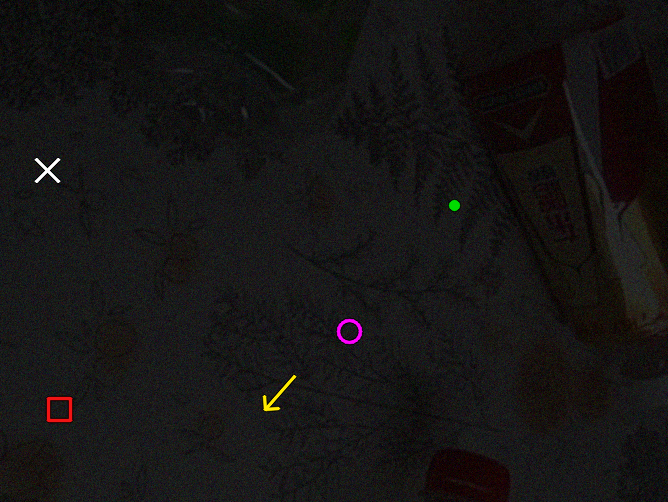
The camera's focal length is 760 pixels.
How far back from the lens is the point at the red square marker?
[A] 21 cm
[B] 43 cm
[A] 21 cm
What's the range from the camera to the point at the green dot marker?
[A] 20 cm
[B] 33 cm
[B] 33 cm
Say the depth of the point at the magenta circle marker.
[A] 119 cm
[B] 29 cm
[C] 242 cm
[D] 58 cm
[B] 29 cm
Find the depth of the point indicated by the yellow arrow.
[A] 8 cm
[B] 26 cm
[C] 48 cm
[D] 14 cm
[B] 26 cm
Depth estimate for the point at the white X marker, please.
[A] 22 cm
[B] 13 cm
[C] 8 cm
[A] 22 cm
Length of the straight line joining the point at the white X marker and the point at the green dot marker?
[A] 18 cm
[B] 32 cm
[A] 18 cm
